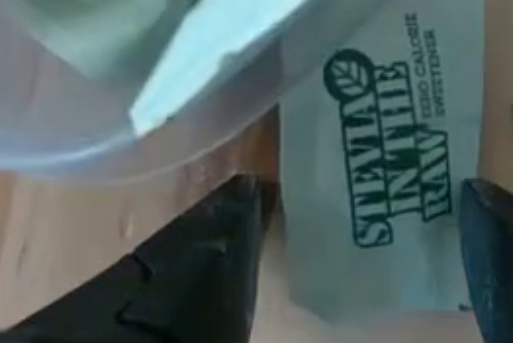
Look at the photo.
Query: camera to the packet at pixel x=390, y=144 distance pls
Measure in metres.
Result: Maybe 0.106 m.
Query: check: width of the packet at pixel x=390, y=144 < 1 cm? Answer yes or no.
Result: no
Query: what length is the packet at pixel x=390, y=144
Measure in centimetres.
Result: About 5.2 cm, I think.
